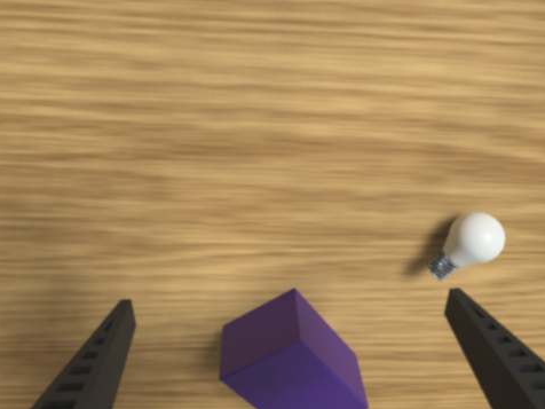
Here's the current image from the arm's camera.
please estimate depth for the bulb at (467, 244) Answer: ~196 mm.
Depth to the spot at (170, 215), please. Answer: ~206 mm.
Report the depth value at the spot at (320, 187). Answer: ~201 mm.
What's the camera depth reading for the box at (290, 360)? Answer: ~210 mm.
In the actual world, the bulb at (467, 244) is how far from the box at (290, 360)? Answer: ~98 mm.
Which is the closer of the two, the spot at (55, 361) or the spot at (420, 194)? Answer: The spot at (420, 194).
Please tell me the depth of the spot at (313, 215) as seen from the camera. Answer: ~209 mm.
